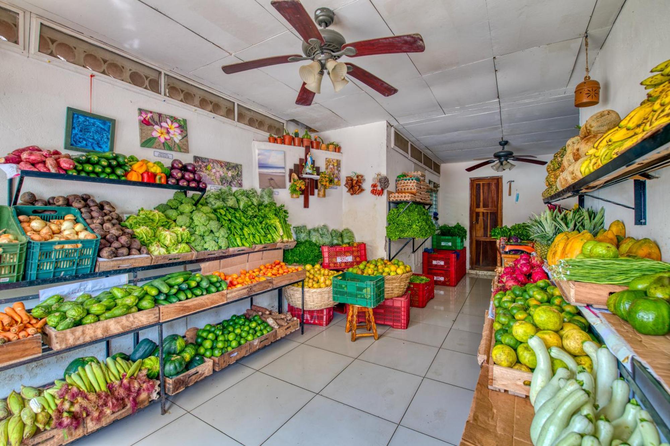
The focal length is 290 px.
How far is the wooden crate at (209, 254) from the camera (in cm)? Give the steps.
Edges: (194, 257), (227, 253)
True size ≈ 36.8 cm
Size in pixels = sqrt((227 - 194)^2 + (257 - 253)^2) = 33 px
Depth = focal length * true size / size in pixels = 290 * 36.8 / 33 = 323.4 cm
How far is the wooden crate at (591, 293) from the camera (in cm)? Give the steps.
Edges: (554, 281), (627, 288)
True size ≈ 34.9 cm
Size in pixels = sqrt((627 - 554)^2 + (288 - 281)^2) = 73 px
Depth = focal length * true size / size in pixels = 290 * 34.9 / 73 = 138.6 cm
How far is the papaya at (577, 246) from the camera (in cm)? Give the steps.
Edges: (561, 258), (588, 231)
True size ≈ 25.0 cm
Size in pixels = sqrt((588 - 561)^2 + (258 - 231)^2) = 38 px
Depth = focal length * true size / size in pixels = 290 * 25.0 / 38 = 190.8 cm
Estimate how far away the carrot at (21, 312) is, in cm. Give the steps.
Edges: (15, 302), (29, 321)
True size ≈ 16.8 cm
Size in pixels = sqrt((29 - 15)^2 + (321 - 302)^2) = 24 px
Depth = focal length * true size / size in pixels = 290 * 16.8 / 24 = 203.0 cm
